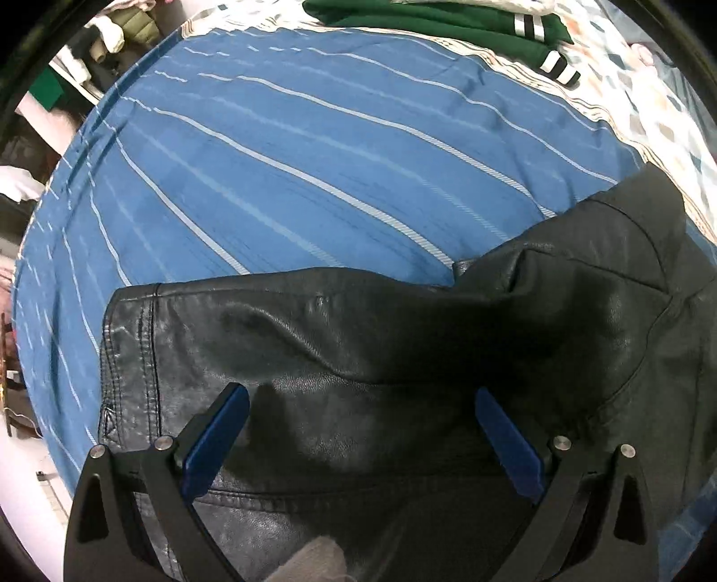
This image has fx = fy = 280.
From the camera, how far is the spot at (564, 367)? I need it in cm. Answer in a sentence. The depth at the spot at (564, 367) is 8.7 centimetres.
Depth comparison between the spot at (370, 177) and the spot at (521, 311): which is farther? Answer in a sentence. Between the spot at (370, 177) and the spot at (521, 311), the object deeper in the scene is the spot at (370, 177).
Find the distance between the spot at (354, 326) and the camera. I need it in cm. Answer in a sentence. Along the camera's viewing axis, the spot at (354, 326) is 10.3 centimetres out.
